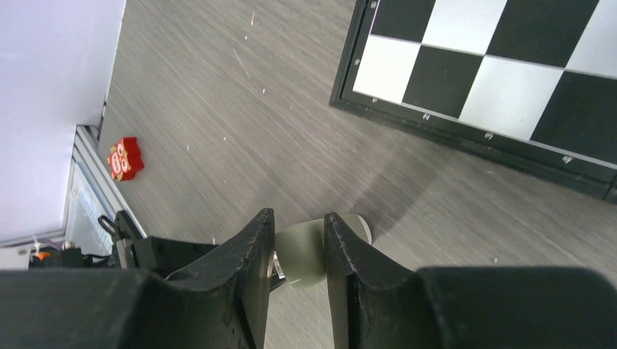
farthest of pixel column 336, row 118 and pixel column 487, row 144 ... pixel column 336, row 118
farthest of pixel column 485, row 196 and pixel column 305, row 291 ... pixel column 305, row 291
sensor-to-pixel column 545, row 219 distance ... 172 millimeters
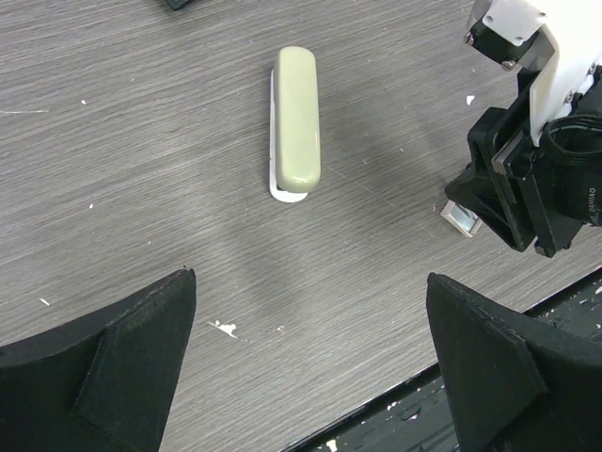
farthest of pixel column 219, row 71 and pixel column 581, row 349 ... pixel column 219, row 71
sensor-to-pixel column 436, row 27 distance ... 349 millimeters
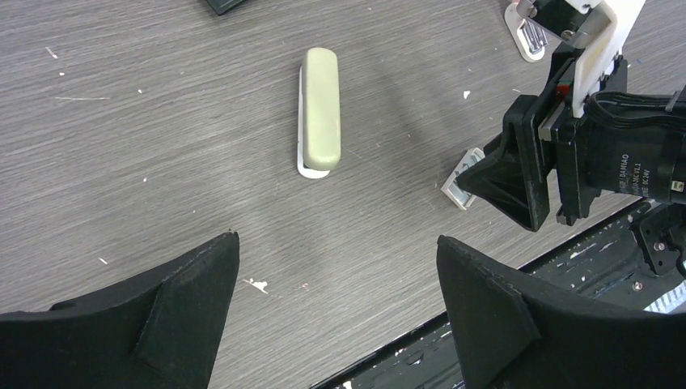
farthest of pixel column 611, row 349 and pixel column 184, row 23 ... pixel column 184, row 23
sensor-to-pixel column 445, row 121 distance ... 356 millimeters
